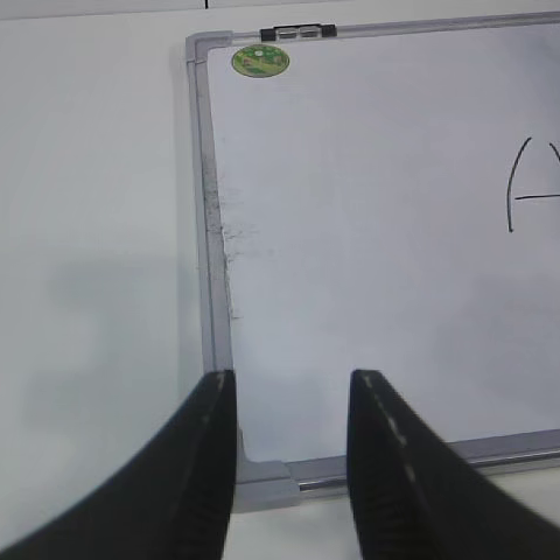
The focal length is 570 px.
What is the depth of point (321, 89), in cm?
48.7
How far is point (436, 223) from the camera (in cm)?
39.5
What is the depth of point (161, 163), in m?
0.438
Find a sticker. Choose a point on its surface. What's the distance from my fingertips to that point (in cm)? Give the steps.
Where the fingertips would meet: at (294, 430), depth ≈ 12.0 cm
Sticker: at (259, 61), depth ≈ 51.1 cm
Ahead = object depth − fingertip depth = 51.1 − 12.0 = 39.1 cm
Right of the fingertips ≈ -2.2 cm
Down from the fingertips ≈ -21.2 cm
Total distance = √(ahead² + right² + down²) = √(39.1² + (-2.2)² + (-21.2)²) = 44.5 cm
